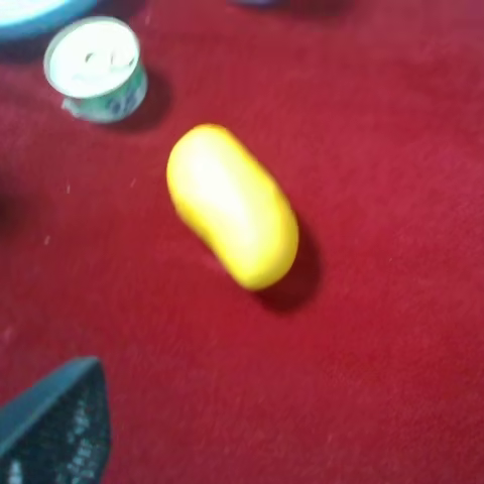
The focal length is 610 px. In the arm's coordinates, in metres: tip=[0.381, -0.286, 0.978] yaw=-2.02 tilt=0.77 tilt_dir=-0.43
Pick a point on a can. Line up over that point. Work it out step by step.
Can: at (95, 68)
Where the gripper would land: (338, 460)
Gap right in the image ~ -0.166 m
Gap up in the image ~ 0.262 m
Image right, in the arm's axes = (cos(yaw), sin(yaw)) = (cos(-2.02), sin(-2.02)) = (-0.434, -0.901)
Image up, in the arm's axes = (-sin(yaw), cos(yaw)) = (0.901, -0.434)
Move = gap right * image right + gap up * image up = -0.166 * (-0.434, -0.901) + 0.262 * (0.901, -0.434) = (0.308, 0.036) m
New position = tip + move = (0.381, -0.286) + (0.308, 0.036) = (0.689, -0.250) m
Distance to move = sqrt(0.308**2 + 0.036**2) = 0.310 m
Lined up already (within 0.02 m)? 0.310 >= 0.02, so no
